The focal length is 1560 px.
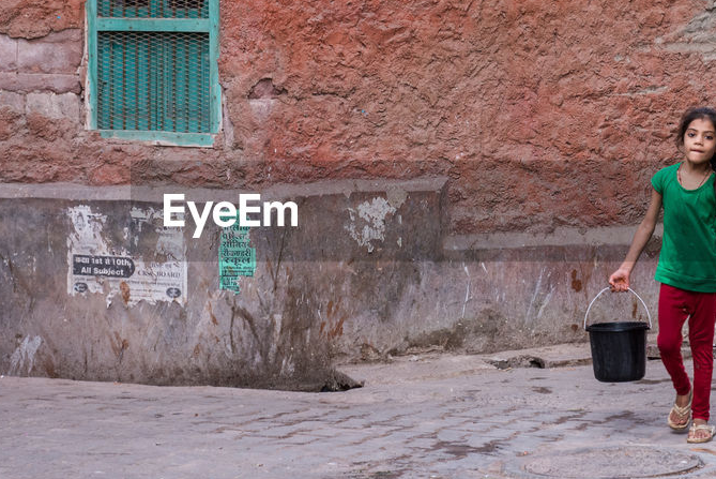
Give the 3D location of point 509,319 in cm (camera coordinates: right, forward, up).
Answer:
(94, 970, -50)

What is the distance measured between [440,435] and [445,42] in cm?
291

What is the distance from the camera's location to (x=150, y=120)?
31.3ft

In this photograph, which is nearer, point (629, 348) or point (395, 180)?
point (629, 348)

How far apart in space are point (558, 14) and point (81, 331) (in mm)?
3505

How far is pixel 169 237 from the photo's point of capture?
910 cm

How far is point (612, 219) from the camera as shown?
9.91 metres

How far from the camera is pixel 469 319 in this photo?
31.6 feet

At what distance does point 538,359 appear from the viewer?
939cm

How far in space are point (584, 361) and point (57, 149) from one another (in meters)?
3.45

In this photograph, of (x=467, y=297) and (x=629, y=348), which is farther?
(x=467, y=297)

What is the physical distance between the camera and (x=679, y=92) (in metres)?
9.91

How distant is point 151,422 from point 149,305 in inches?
52.1

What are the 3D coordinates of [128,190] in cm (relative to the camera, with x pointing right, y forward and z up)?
(-137, 929, 29)

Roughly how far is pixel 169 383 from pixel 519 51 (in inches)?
116

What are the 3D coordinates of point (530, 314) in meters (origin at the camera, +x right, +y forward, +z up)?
(1.07, 9.73, -0.47)

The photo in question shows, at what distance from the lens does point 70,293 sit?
30.3 ft

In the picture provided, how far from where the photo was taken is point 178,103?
31.2 feet

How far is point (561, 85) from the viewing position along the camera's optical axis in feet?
32.0

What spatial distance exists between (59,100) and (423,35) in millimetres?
2258
